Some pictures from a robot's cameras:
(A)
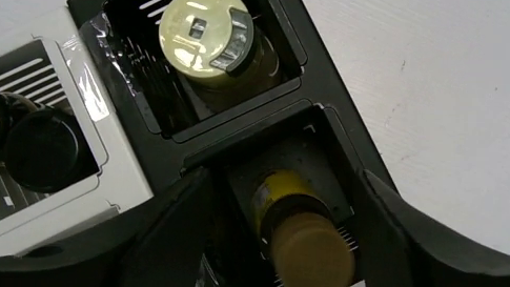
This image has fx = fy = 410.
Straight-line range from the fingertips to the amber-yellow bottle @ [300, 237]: 0.022m.
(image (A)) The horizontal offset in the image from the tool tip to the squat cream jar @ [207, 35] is 0.039m left.
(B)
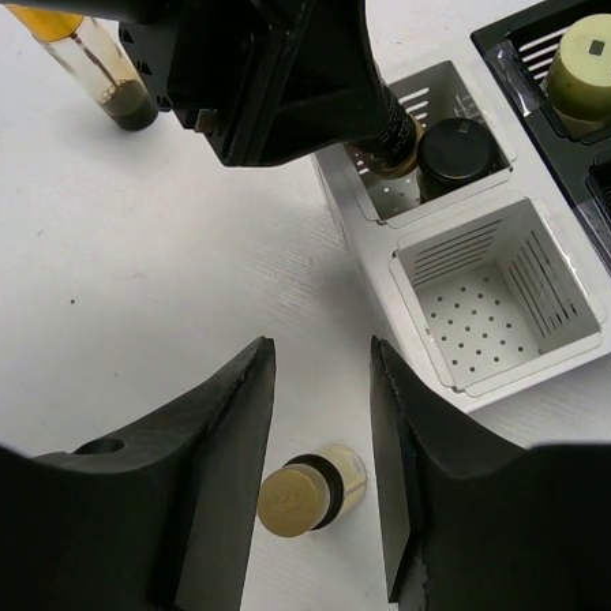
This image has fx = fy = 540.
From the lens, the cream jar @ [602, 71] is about 0.281m away.
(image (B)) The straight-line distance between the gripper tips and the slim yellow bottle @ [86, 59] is 0.347m.
